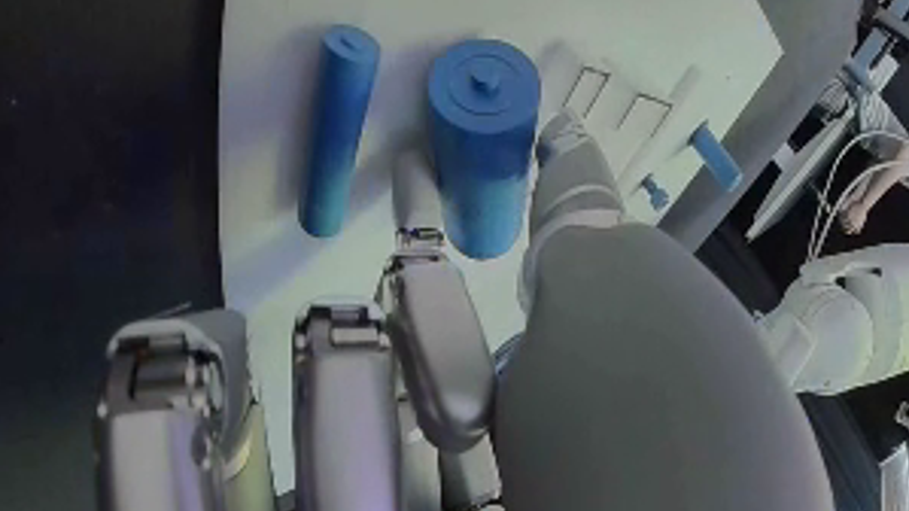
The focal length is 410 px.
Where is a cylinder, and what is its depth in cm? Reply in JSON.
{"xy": [481, 92], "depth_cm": 10.9}
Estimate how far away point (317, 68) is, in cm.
9.5
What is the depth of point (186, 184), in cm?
9.3
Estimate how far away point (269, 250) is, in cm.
12.5
